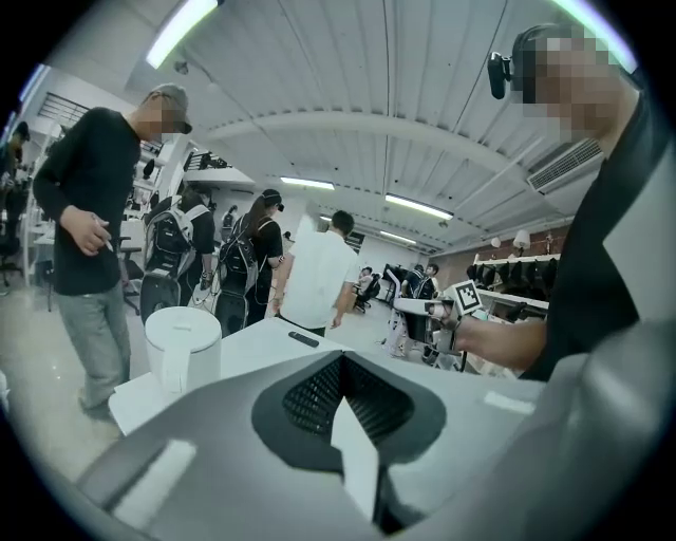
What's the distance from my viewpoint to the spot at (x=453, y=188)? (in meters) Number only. 2.08
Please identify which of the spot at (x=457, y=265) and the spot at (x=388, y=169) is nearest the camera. spot at (x=388, y=169)
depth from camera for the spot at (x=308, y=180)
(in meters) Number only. 2.77
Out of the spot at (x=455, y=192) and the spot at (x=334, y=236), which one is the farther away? spot at (x=455, y=192)
